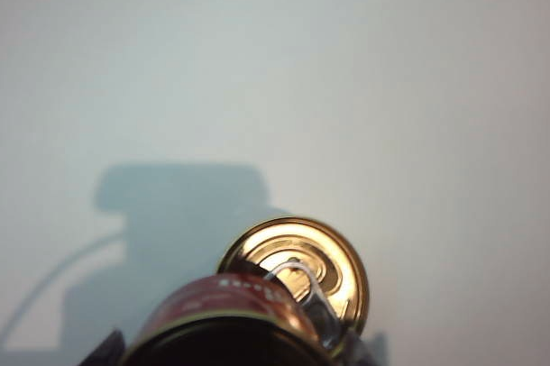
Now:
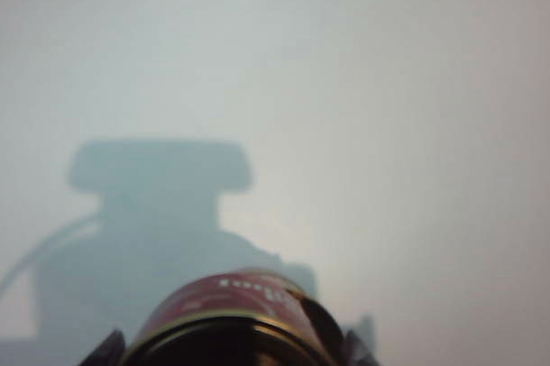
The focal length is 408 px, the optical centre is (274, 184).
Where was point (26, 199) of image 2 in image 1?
[77, 157]
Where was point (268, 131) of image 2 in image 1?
[297, 104]
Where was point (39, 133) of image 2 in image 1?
[90, 99]
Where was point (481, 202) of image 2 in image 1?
[500, 177]
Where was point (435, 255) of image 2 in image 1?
[455, 226]
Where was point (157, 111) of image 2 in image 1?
[196, 83]
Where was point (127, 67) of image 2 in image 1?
[171, 43]
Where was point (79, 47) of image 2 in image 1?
[129, 24]
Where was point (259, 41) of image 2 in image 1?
[291, 22]
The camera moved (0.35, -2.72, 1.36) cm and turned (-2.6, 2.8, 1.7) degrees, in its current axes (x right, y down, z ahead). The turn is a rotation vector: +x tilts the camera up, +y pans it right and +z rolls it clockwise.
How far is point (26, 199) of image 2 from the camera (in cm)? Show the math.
In image 1: (77, 157)
Lens distortion: small
Corrected for the turn = (77, 157) rotated by (2.6, -2.8, -1.7) degrees = (50, 144)
Shift in y = 144 - 199 = -55 px
Pixels from centre = 144 - 184 = -40 px
Depth = (focal length × move down - pixels from centre × move ahead) / shift = (408 × (-2.72) - (-40) × 1.36) / (-55) = (-1109.76 - (-54.4)) / (-55) = -1055.36 / (-55) = 19.2 cm
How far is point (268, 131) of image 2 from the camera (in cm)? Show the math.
In image 1: (297, 104)
Lens distortion: small
Corrected for the turn = (297, 104) rotated by (2.6, -2.8, -1.7) degrees = (274, 84)
Shift in y = 84 - 131 = -47 px
Pixels from centre = 84 - 184 = -100 px
Depth = (focal length × move down - pixels from centre × move ahead) / shift = (408 × (-2.72) - (-100) × 1.36) / (-47) = (-1109.76 - (-136)) / (-47) = -973.76 / (-47) = 20.7 cm
